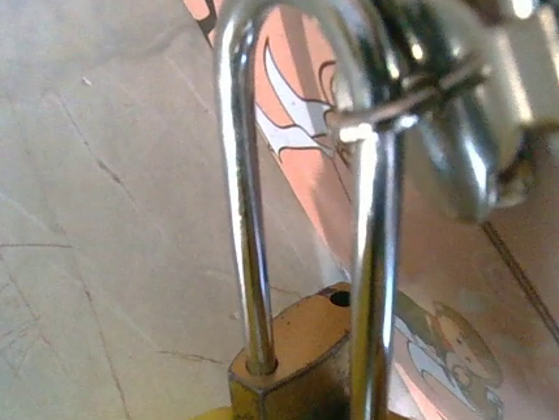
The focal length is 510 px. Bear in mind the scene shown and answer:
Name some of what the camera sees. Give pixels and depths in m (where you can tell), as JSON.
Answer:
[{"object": "small ring", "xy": [395, 111]}, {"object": "shackle", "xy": [245, 163], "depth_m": 0.066}]

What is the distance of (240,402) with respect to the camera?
2.99 inches

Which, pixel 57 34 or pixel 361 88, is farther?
pixel 57 34

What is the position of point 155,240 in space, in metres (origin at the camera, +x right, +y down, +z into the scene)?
(-0.021, 0.005, 0.089)

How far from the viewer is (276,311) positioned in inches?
3.86

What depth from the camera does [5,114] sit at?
79 mm

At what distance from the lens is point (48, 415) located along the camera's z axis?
85 mm

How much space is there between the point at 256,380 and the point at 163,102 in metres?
0.05

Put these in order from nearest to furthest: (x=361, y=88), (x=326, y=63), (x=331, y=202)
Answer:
1. (x=361, y=88)
2. (x=326, y=63)
3. (x=331, y=202)

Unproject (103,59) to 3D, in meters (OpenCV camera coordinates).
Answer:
(-0.028, -0.024, 0.084)

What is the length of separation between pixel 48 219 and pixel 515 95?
7.0cm

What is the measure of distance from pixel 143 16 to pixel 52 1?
0.54 inches

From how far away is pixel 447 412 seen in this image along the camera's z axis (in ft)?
0.34

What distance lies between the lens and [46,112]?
0.267ft

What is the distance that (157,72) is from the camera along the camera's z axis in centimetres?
8.7

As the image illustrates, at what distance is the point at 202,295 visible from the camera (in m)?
0.09

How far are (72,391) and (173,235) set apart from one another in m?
0.03

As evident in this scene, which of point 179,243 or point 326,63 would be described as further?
point 179,243
